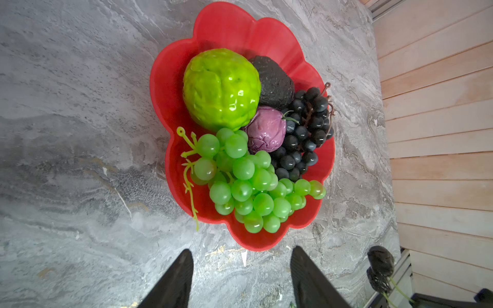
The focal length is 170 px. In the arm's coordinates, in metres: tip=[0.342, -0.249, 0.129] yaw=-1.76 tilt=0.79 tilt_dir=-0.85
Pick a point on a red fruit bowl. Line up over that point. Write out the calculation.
Red fruit bowl: pixel (226, 28)
Spot straight below the gripper: (184, 220)
Error right in the picture ≈ 0.023 m
Error up in the picture ≈ 0.191 m
Picture right, in the arm's axes = (cos(yaw), sin(yaw)) = (cos(-1.76), sin(-1.76)) = (-0.188, -0.982)
Picture up, in the arm's axes = (-sin(yaw), cos(yaw)) = (0.982, -0.188)
Move = error right · picture right + error up · picture up = 0.023 · (-0.188, -0.982) + 0.191 · (0.982, -0.188) = (0.183, -0.058) m
Target = tip + move = (0.342, -0.249) + (0.183, -0.058) = (0.525, -0.307) m
Length of the move = √(0.183² + (-0.058)²) = 0.192 m
Already lined up (within 0.02 m)? 0.192 ≥ 0.02, so no
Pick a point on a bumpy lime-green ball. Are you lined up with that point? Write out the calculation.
Bumpy lime-green ball: pixel (221, 81)
Spot straight below the gripper: (184, 220)
Error right in the picture ≈ 0.004 m
Error up in the picture ≈ 0.116 m
Picture right, in the arm's axes = (cos(yaw), sin(yaw)) = (cos(-1.76), sin(-1.76)) = (-0.188, -0.982)
Picture up, in the arm's axes = (-sin(yaw), cos(yaw)) = (0.982, -0.188)
Move = error right · picture right + error up · picture up = 0.004 · (-0.188, -0.982) + 0.116 · (0.982, -0.188) = (0.113, -0.026) m
Target = tip + move = (0.342, -0.249) + (0.113, -0.026) = (0.455, -0.275) m
Length of the move = √(0.113² + (-0.026)²) = 0.116 m
Lined up (within 0.02 m)? 0.116 ≥ 0.02, so no
